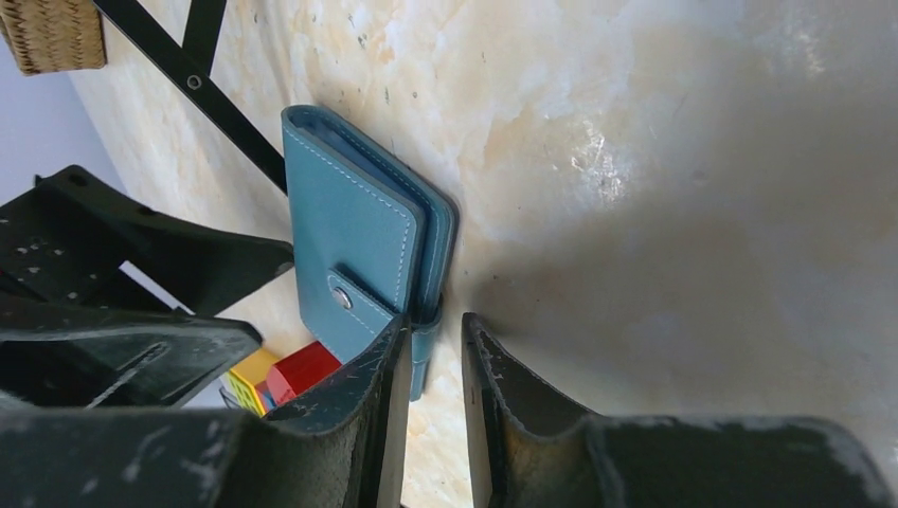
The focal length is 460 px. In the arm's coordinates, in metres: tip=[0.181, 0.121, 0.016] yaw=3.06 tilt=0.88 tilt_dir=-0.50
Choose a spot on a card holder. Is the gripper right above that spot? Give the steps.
Card holder: at (375, 221)
Where the gripper would land: (443, 316)
Offset right in the image ≈ -0.021 m
Offset up in the image ≈ 0.031 m
Image right, in the arm's axes = (cos(yaw), sin(yaw)) = (cos(3.06), sin(3.06)) = (-0.997, 0.082)
Image up, in the arm's axes = (-sin(yaw), cos(yaw)) = (-0.082, -0.997)
Move = offset right · image right + offset up · image up = -0.021 · (-0.997, 0.082) + 0.031 · (-0.082, -0.997) = (0.018, -0.033) m
Target = tip + move = (0.181, 0.121) + (0.018, -0.033) = (0.199, 0.088) m
Length of the move = √(0.018² + (-0.033)²) = 0.038 m
Lined up (within 0.02 m)? 0.038 ≥ 0.02, so no
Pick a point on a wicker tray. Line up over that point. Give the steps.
Wicker tray: at (51, 29)
Where the gripper would land: (443, 316)
Offset right in the image ≈ -0.431 m
Offset up in the image ≈ 0.060 m
Image right, in the arm's axes = (cos(yaw), sin(yaw)) = (cos(3.06), sin(3.06)) = (-0.997, 0.082)
Image up, in the arm's axes = (-sin(yaw), cos(yaw)) = (-0.082, -0.997)
Move = offset right · image right + offset up · image up = -0.431 · (-0.997, 0.082) + 0.060 · (-0.082, -0.997) = (0.425, -0.095) m
Target = tip + move = (0.181, 0.121) + (0.425, -0.095) = (0.606, 0.026) m
Length of the move = √(0.425² + (-0.095)²) = 0.435 m
Lined up already (within 0.02 m)? 0.435 ≥ 0.02, so no
